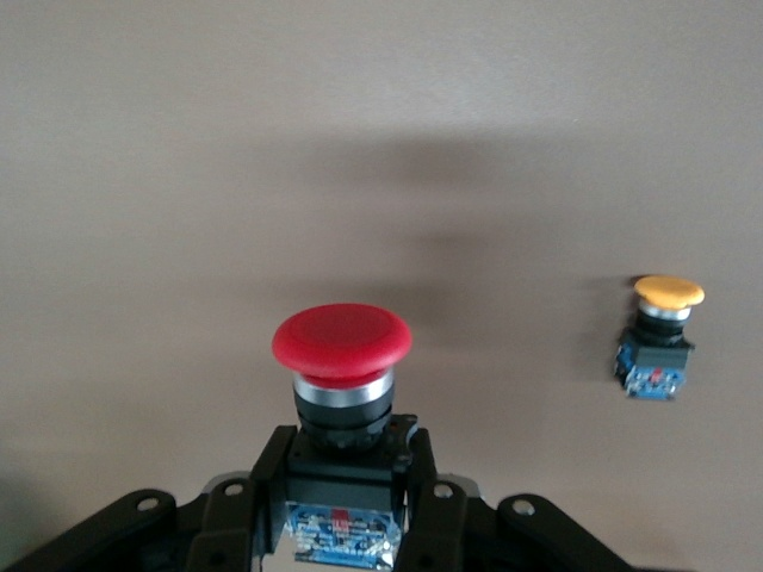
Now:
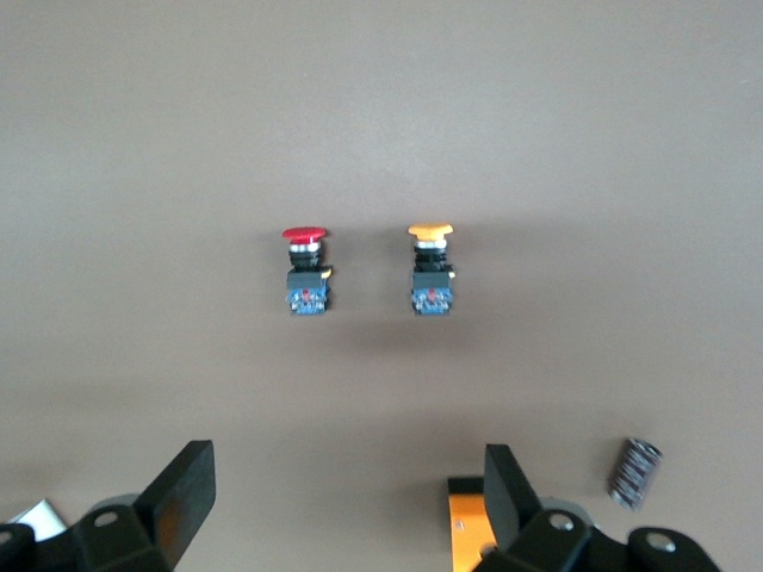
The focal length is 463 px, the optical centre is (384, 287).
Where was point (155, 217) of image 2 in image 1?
[278, 241]
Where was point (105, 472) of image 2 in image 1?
hidden
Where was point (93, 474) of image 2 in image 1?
hidden
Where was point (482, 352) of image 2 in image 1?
[689, 435]
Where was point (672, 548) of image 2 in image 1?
on the gripper
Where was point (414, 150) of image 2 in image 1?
[656, 176]
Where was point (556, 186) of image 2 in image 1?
out of view
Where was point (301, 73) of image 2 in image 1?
[510, 54]
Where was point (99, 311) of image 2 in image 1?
[197, 350]
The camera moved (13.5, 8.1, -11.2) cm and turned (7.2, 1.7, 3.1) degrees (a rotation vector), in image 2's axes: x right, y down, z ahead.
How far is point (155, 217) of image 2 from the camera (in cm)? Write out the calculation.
Match in image 1: (278, 241)
Lens distortion: small
Without the rotation = (278, 241) rotated by (-7.2, -1.7, -3.1) degrees = (263, 305)
Disparity in x = 263 - 155 = 108 px
Pixels from centre = 263 - 384 = -121 px
Depth = (focal length * move right - pixels from centre * move ahead) / disparity = (463 * 13.5 - (-121) * (-11.2)) / 108 = (6250.5 - 1355.2) / 108 = 4895.3 / 108 = 45.3 cm
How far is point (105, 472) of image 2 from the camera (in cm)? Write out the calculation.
Match in image 1: hidden, so can't triangulate
Estimated depth: about 51.2 cm
